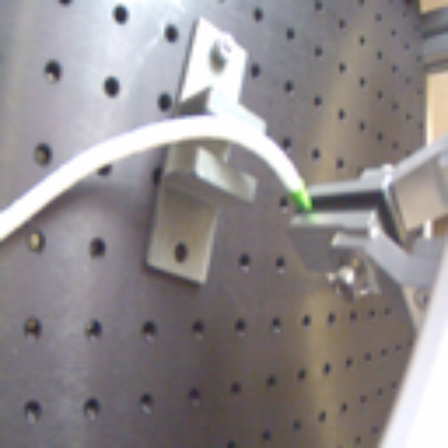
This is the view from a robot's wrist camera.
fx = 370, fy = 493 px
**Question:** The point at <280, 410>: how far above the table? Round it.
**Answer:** 0 cm.

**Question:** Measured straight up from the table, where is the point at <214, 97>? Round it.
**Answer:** 3 cm.

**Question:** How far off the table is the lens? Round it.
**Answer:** 14 cm.

